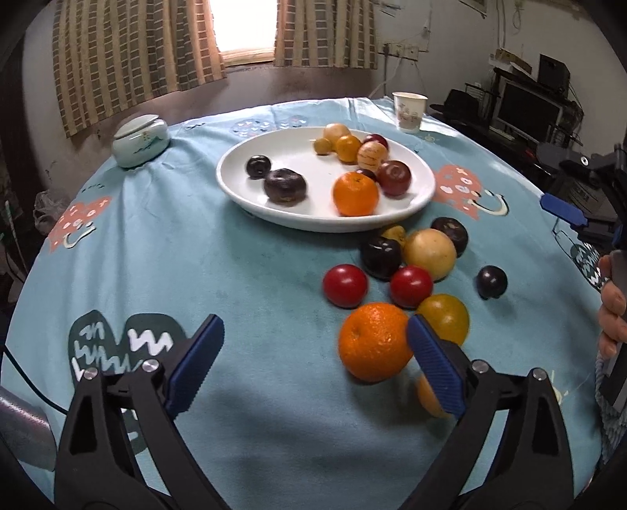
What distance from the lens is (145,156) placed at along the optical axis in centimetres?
37.2

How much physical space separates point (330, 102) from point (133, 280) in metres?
0.615

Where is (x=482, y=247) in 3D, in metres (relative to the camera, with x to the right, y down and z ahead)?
(0.178, -0.001, 0.208)

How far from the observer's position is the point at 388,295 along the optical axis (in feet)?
0.578

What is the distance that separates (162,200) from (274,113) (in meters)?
0.353

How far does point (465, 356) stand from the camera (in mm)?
72

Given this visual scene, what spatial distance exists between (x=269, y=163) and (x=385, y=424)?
0.918 ft

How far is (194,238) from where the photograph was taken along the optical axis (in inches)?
8.64

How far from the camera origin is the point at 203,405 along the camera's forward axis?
11.4 cm

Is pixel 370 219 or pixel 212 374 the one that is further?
pixel 370 219

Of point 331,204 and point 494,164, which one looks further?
point 494,164

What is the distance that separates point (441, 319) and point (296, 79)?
3.760 feet

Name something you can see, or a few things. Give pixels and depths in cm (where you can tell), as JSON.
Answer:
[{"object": "lidded ceramic jar", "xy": [140, 140], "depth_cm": 34.7}, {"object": "white plate", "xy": [424, 188]}, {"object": "paper cup", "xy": [408, 112], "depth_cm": 40.7}, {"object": "teal printed tablecloth", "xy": [195, 267], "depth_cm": 19.4}, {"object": "loose orange", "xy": [374, 341], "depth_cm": 11.6}, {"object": "curtained window", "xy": [243, 23]}]

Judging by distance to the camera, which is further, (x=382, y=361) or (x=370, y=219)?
(x=370, y=219)

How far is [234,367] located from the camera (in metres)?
0.136

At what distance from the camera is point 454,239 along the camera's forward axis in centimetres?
19.2

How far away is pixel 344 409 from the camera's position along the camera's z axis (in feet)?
0.386

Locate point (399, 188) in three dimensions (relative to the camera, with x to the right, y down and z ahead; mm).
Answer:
(92, -63, 240)
